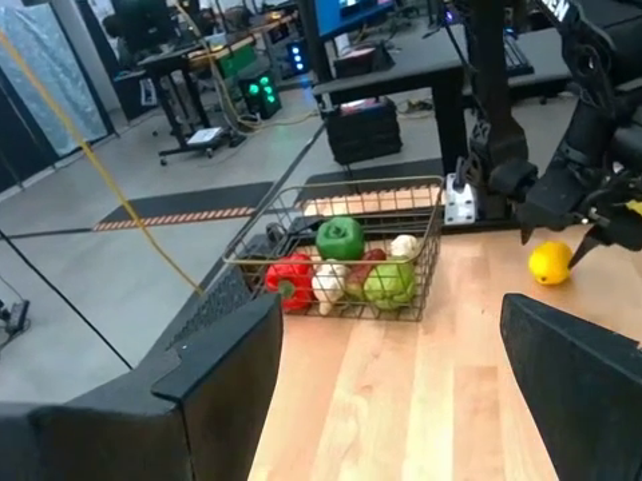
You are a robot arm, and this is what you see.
<question>What's the z-distance of pixel [207, 91] from the camera? (Unit: feet)</question>
<answer>17.2</answer>
<question>In this picture, how far from the camera is pixel [344, 173]? (Unit: feet)</question>
<answer>10.9</answer>
<question>Report the depth value at pixel [123, 231]. (Unit: feet)</question>
<answer>11.3</answer>
<question>Using depth, how far is pixel [344, 173] from pixel [123, 231]? (Unit: feet)</question>
<answer>5.7</answer>
<question>Report the depth value at pixel [78, 28]. (Unit: feet)</question>
<answer>19.0</answer>
<question>From the camera, how far is pixel [278, 86]? (Unit: feet)</question>
<answer>19.1</answer>
<question>Find the real distance, not the image one, between pixel [78, 28] and pixel [207, 91]. (Unit: feet)</question>
<answer>6.8</answer>
